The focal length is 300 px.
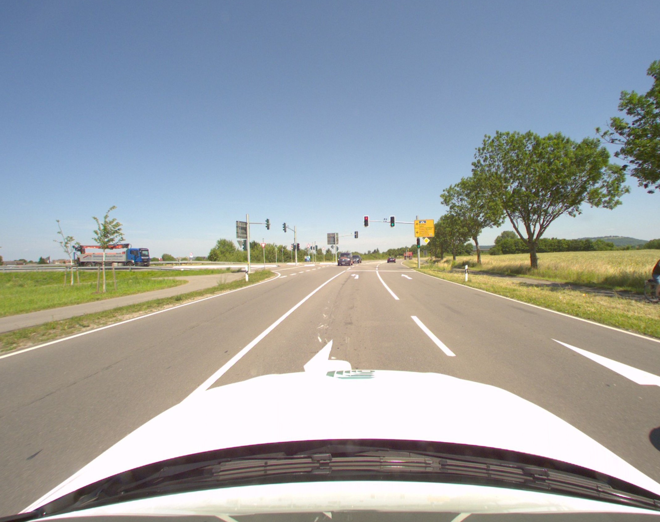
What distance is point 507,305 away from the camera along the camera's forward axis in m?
9.08

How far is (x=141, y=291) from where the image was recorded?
17086mm

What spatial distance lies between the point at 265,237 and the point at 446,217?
87.9ft

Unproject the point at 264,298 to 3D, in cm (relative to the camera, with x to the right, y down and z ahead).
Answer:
(-238, 137, 1131)

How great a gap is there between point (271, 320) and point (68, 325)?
4986 millimetres

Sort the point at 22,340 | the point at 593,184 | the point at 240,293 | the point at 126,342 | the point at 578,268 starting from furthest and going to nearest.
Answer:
the point at 593,184 → the point at 578,268 → the point at 240,293 → the point at 22,340 → the point at 126,342

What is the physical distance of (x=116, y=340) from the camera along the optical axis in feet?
19.7

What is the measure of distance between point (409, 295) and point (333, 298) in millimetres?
2904

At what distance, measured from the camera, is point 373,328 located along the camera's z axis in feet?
20.5

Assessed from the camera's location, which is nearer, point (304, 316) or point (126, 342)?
point (126, 342)

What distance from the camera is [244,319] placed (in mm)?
7634

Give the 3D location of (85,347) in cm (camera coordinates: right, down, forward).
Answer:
(-427, 149, 555)

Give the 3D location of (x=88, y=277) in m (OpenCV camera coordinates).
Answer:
(-28.58, 1.92, 37.49)

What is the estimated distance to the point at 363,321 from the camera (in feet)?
23.3

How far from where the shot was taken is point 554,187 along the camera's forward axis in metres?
20.8

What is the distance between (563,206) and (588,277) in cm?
1013

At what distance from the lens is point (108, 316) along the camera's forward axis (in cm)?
877

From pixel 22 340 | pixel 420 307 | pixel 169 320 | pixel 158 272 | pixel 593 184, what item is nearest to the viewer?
pixel 22 340

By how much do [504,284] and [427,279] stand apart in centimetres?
436

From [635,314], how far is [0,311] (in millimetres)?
19960

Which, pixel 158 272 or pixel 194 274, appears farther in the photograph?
pixel 158 272

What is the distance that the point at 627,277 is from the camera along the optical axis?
15157 millimetres

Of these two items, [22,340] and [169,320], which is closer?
[22,340]
